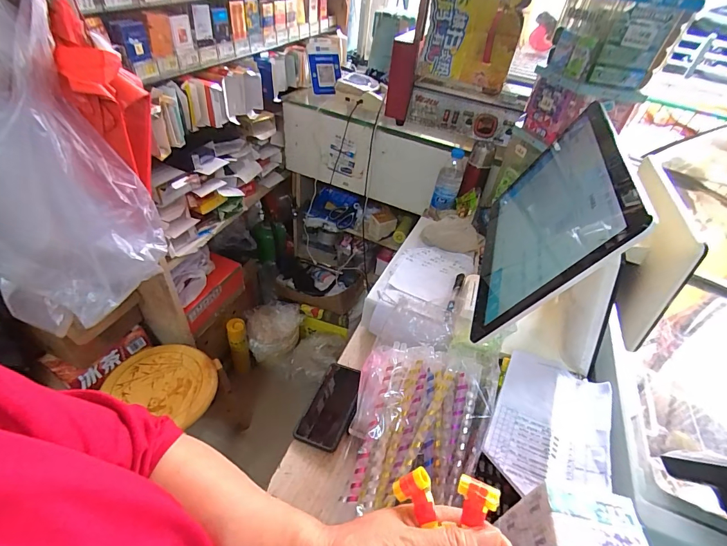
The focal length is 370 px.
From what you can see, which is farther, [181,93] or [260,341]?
[260,341]

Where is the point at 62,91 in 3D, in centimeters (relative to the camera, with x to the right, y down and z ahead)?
(-46.6, -28.0, 56.9)

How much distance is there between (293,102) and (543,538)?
1.204 meters

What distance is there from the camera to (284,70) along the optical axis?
118.4 centimetres

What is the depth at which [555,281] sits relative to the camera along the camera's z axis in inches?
15.19

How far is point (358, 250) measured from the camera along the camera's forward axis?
4.799 ft

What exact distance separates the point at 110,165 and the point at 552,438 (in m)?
0.807

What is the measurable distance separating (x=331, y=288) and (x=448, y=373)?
93.4 centimetres

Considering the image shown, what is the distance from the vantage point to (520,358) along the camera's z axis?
1.885 ft

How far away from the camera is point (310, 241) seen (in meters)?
1.582

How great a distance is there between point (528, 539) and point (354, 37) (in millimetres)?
1845

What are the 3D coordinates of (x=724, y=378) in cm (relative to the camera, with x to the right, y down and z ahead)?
(119.8, 35.0, 122.2)

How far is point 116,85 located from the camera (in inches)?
24.06

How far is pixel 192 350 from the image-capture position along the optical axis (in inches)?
42.10

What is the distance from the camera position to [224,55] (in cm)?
94.8

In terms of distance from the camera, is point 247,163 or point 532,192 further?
point 247,163

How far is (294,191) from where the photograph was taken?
4.546 feet

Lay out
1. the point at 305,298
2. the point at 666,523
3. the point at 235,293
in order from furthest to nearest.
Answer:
the point at 305,298
the point at 235,293
the point at 666,523

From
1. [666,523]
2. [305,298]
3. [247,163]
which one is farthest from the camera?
[305,298]

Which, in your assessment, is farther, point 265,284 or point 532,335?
point 265,284

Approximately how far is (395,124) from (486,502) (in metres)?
1.042

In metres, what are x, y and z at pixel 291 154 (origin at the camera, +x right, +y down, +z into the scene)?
(-0.253, -0.415, 1.287)

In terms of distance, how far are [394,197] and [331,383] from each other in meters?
0.707
